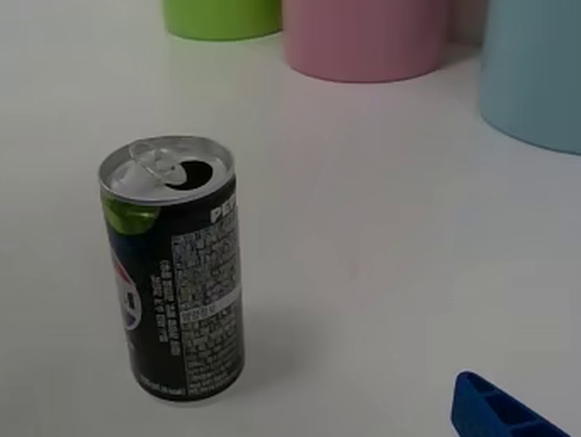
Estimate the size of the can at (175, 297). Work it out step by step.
Actual size ~ 11.3 cm
Opposite edges: (163, 136), (183, 402)
Size in pixels = sqrt((183 - 163)**2 + (402 - 136)**2) = 267 px
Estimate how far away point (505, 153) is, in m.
0.458
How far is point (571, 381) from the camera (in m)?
0.282
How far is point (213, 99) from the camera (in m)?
0.574
